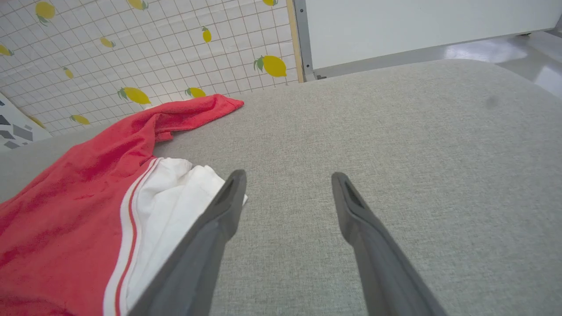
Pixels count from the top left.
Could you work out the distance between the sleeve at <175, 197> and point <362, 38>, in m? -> 1.021m.
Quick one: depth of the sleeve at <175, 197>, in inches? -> 8.1in.
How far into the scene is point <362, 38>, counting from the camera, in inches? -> 36.8in.
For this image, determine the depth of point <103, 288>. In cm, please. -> 16.5cm.
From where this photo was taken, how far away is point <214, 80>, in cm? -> 86.6cm.
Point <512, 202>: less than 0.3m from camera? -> Yes.
